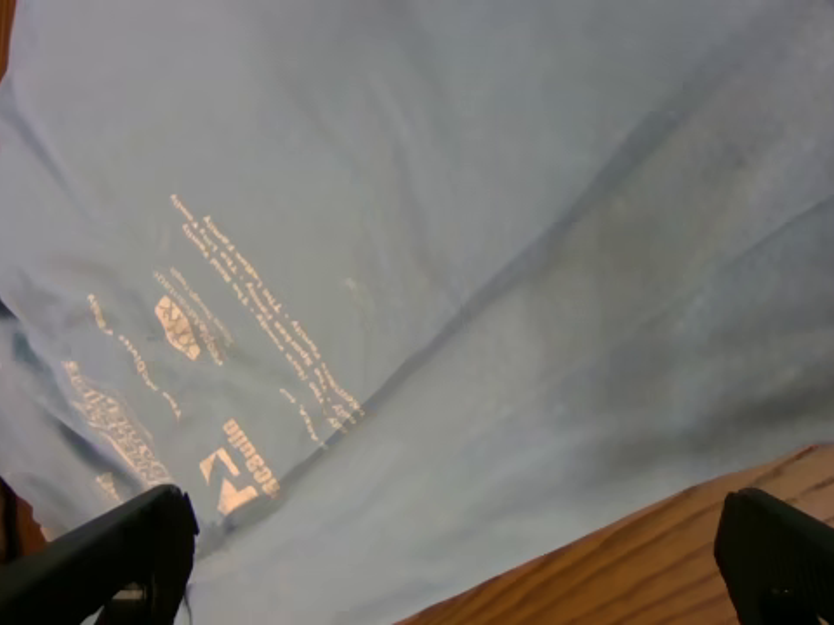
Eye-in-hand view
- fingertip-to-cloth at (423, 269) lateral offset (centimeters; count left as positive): +1.4
